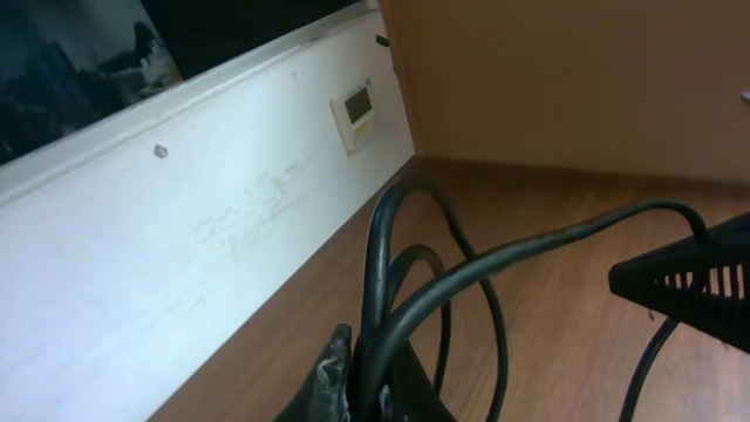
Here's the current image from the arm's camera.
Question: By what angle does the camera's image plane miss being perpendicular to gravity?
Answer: Around 57 deg

